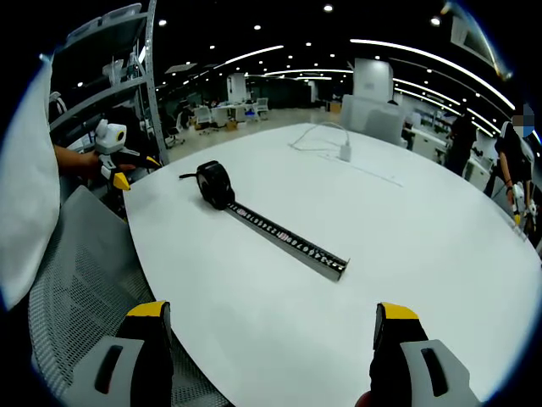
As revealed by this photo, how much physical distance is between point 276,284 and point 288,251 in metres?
0.056

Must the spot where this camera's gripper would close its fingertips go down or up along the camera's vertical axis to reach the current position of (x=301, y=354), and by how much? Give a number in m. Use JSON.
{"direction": "down", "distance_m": 0.079}

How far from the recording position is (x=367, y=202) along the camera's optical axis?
0.336 meters

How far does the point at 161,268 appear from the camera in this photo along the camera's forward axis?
0.226 m

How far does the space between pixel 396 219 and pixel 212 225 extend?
347 millimetres

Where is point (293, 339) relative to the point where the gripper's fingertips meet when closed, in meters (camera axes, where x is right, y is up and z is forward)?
(0.017, -0.068, 0.030)

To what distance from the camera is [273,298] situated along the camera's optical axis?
0.196 meters

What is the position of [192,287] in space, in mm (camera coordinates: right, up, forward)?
(-106, -94, 205)

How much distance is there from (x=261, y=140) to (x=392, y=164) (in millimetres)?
514

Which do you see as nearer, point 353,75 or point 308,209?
point 308,209

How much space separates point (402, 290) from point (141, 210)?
0.560 m

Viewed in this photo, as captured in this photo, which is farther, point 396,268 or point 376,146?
point 376,146

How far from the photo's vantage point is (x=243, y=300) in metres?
0.194

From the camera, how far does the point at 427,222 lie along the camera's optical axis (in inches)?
10.93

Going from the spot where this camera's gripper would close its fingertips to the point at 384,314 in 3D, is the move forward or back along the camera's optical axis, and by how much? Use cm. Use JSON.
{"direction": "back", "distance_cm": 4.5}

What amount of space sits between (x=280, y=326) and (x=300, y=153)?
1.663ft

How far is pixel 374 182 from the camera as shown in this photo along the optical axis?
400 millimetres

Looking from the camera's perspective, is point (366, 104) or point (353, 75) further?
point (353, 75)

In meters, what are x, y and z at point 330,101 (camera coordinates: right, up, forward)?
(1.773, 3.561, 4.550)

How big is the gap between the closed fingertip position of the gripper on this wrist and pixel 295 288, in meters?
0.087

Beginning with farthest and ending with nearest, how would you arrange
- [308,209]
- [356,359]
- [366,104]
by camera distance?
[366,104]
[308,209]
[356,359]

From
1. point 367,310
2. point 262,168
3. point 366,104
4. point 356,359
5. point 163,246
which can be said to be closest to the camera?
point 356,359

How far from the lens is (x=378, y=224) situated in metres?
0.284

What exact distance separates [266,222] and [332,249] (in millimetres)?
115

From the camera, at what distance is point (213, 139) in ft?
11.076

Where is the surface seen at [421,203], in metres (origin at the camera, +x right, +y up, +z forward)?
(0.365, 0.032, 0.332)

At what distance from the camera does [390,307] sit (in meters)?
0.085
